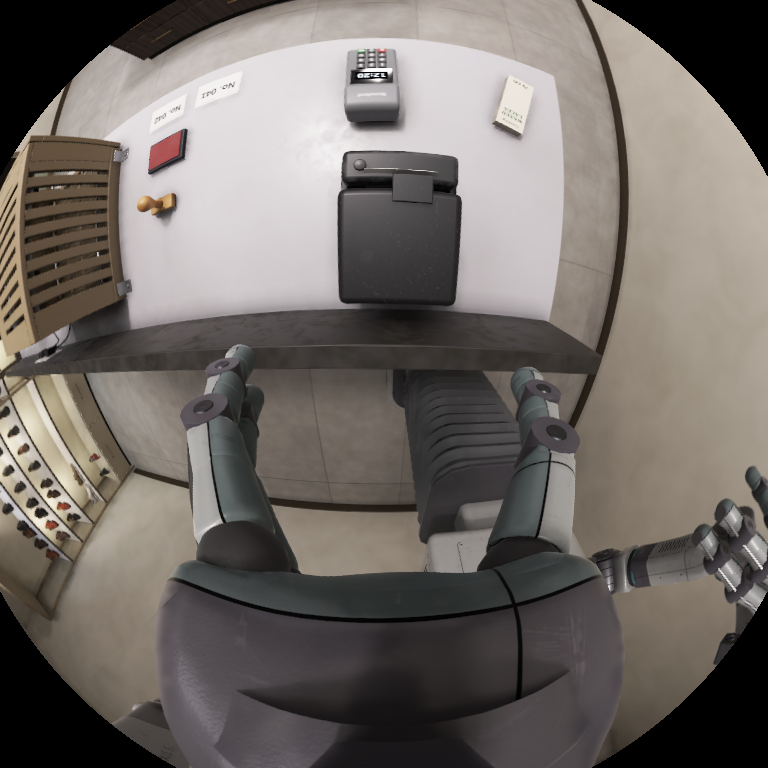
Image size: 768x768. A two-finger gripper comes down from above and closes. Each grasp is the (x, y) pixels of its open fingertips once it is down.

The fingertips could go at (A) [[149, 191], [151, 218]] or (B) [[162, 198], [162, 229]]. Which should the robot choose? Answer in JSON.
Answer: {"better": "A", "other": "misses"}

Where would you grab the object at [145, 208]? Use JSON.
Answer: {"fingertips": [[150, 189], [151, 219]]}

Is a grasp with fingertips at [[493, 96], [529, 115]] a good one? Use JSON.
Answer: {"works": true}

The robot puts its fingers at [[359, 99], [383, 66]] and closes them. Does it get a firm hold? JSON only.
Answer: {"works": false, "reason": "too_narrow"}

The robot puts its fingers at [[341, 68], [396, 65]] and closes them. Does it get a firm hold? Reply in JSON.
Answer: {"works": false, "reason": "off_balance"}

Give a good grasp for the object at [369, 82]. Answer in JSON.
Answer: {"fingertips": [[343, 84], [400, 82]]}

